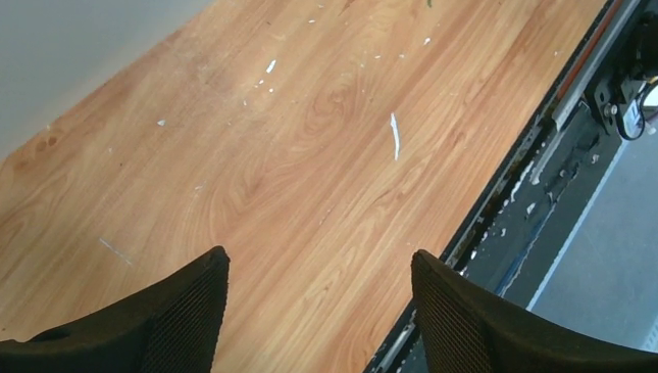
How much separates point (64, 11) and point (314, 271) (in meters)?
0.20

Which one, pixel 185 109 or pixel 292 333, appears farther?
pixel 292 333

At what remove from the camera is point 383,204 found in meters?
0.32

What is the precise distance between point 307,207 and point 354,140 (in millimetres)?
55

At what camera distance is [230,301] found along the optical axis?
266mm

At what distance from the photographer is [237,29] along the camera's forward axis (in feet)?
0.79

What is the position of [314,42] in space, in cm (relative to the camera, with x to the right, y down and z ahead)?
(-0.9, -8.6, 26.8)

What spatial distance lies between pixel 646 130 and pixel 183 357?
0.61 m

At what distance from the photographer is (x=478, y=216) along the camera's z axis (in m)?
0.39

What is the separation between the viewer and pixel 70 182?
0.21m

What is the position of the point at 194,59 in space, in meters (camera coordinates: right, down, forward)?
(-0.070, -0.066, 0.230)

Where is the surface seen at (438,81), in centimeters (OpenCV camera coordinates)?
(8.1, -7.8, 33.1)

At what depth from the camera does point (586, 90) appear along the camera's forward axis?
17.61 inches

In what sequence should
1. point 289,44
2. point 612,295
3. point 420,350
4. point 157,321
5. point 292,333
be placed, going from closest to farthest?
point 157,321 → point 289,44 → point 292,333 → point 420,350 → point 612,295

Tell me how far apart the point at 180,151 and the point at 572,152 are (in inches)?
15.65

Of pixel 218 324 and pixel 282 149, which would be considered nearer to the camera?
pixel 218 324

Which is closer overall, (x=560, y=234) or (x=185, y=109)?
(x=185, y=109)

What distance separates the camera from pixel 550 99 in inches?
16.48

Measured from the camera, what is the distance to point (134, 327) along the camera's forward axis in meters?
0.08

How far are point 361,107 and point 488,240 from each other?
192mm

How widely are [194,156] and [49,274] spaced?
0.299ft

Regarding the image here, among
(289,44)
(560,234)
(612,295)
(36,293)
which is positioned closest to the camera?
(36,293)

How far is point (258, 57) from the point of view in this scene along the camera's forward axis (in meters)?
0.25
